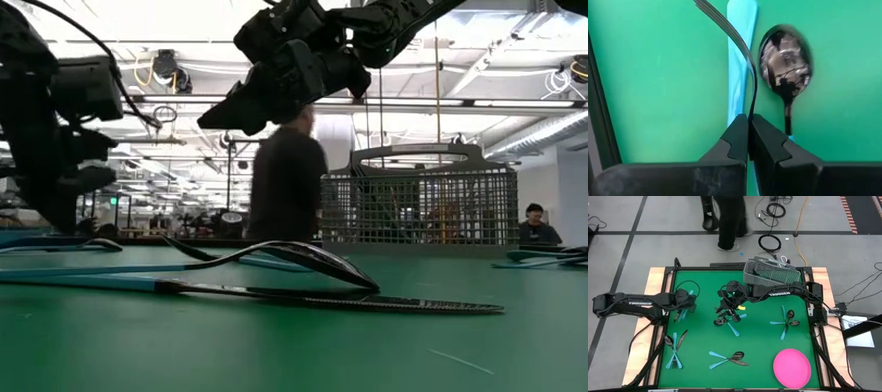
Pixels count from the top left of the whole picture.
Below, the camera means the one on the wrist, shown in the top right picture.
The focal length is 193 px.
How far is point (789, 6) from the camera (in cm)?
13.7
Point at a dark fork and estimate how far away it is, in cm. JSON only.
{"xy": [733, 33], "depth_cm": 13.1}
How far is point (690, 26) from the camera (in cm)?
14.2
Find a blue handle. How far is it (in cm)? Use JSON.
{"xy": [740, 53], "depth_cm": 13.1}
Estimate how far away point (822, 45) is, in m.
0.13
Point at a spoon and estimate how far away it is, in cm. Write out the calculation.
Location: (784, 59)
Edges: (768, 86), (812, 67)
Size in the image = sqrt((812 - 768)^2 + (86 - 67)^2) = 48 px
Actual size ≈ 3.0 cm
Depth = focal length * actual size / size in the image = 193 * 3.0 / 48 = 12.1 cm
